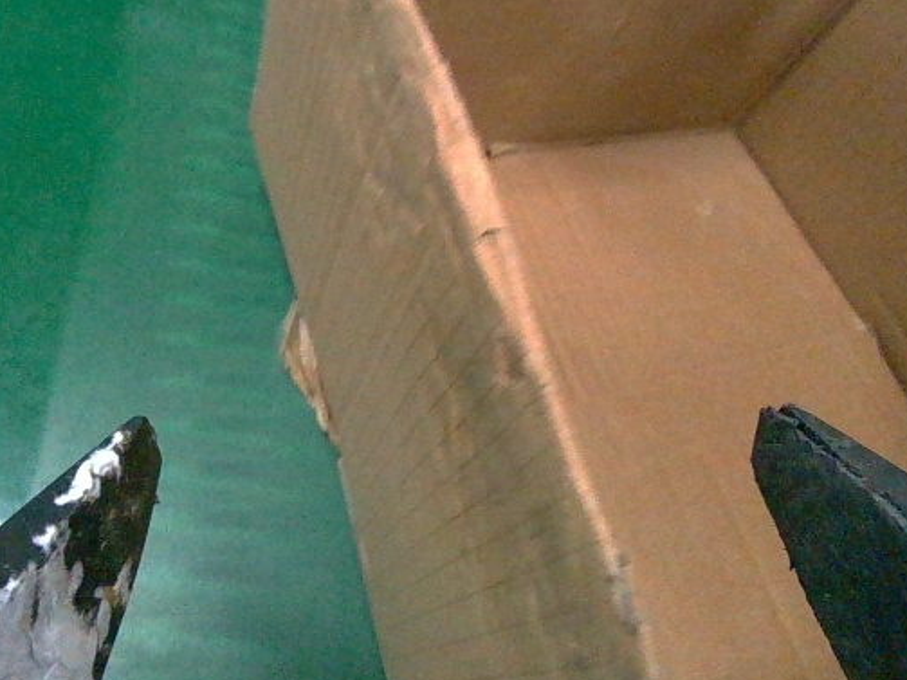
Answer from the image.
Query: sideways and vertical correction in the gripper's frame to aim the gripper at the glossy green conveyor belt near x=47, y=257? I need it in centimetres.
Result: You'd move 17.3 cm to the left and 9.4 cm down.
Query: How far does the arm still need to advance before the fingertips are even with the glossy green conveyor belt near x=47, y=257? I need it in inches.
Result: Estimated 8.8 in.
